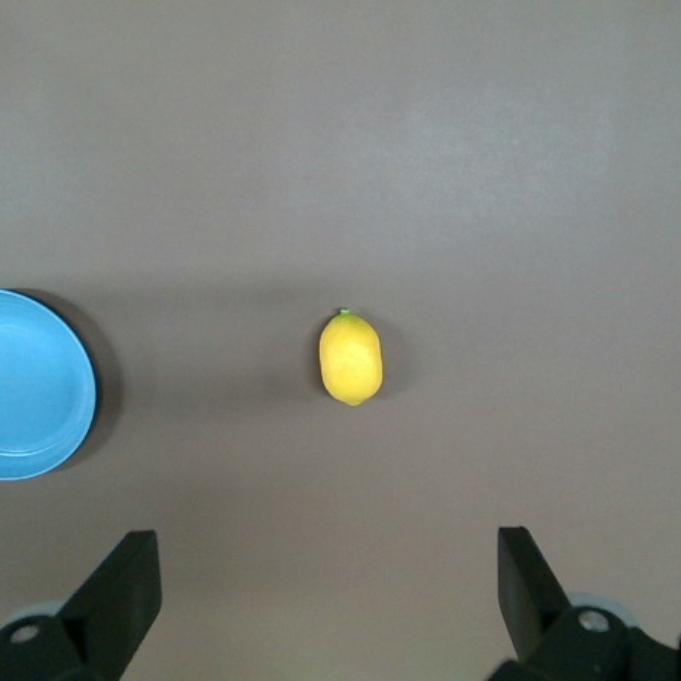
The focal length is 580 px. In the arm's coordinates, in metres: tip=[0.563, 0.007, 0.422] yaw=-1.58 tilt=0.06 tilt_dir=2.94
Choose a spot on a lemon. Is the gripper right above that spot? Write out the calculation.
Lemon: at (350, 347)
Going straight down, the gripper lands at: (356, 318)
Offset right in the image ≈ -0.006 m
Offset up in the image ≈ -0.023 m
Image right, in the arm's axes = (cos(yaw), sin(yaw)) = (cos(-1.58), sin(-1.58)) = (-0.009, -1.000)
Image up, in the arm's axes = (-sin(yaw), cos(yaw)) = (1.000, -0.009)
Move = offset right * image right + offset up * image up = -0.006 * (-0.009, -1.000) + (-0.023) * (1.000, -0.009) = (-0.023, 0.006) m
Target = tip + move = (0.563, 0.007) + (-0.023, 0.006) = (0.540, 0.013) m
Length of the move = sqrt((-0.023)^2 + 0.006^2) = 0.024 m
Lined up (within 0.02 m)? 0.024 >= 0.02, so no
